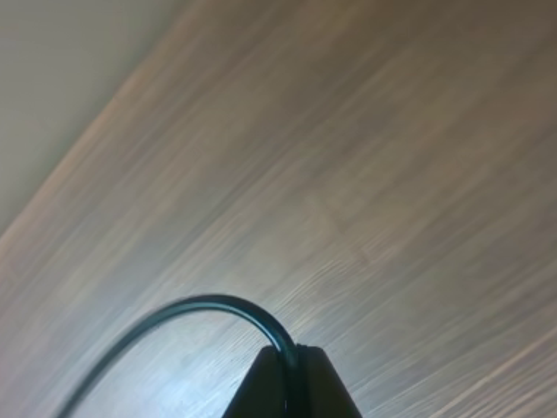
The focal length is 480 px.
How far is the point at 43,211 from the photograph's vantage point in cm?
65.6

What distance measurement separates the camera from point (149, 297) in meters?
0.55

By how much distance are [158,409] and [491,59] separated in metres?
0.48

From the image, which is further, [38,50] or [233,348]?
[38,50]

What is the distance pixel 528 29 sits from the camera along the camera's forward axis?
0.38 metres

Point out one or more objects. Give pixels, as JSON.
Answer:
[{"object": "thin cable", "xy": [168, 316]}]

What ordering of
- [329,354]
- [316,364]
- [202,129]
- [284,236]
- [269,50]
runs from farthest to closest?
[202,129] > [269,50] > [284,236] > [329,354] > [316,364]

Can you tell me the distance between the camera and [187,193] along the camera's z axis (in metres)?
0.54

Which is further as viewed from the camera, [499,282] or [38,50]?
[38,50]

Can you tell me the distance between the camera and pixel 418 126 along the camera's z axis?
1.372 feet

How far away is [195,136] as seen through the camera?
541 mm

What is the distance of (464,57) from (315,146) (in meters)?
0.16

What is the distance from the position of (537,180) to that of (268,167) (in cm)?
24.9

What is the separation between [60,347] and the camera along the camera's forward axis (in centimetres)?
61.0

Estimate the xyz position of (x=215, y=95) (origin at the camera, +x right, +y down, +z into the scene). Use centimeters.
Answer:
(-7.0, -12.8, 53.3)

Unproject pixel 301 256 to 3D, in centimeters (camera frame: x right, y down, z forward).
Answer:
(2.3, 4.5, 46.0)

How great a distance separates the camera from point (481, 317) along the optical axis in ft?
1.24

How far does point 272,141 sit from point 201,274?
0.532ft
